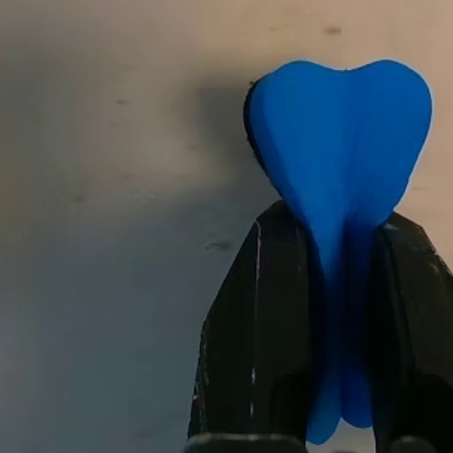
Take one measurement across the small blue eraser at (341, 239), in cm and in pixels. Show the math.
Actual size: about 6.6 cm
Edge pixels: (339, 71), (344, 420)
Size in the image = sqrt((344 - 339)^2 + (420 - 71)^2) = 349 px
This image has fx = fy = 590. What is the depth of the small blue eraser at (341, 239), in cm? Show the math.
Depth = focal length * actual size / size in the image = 590 * 6.6 / 349 = 11.2 cm
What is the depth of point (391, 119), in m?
0.11
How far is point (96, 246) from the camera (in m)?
0.15
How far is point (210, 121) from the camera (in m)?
0.15
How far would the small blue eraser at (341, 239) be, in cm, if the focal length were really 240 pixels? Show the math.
Depth = focal length * actual size / size in the image = 240 * 6.6 / 349 = 4.5 cm
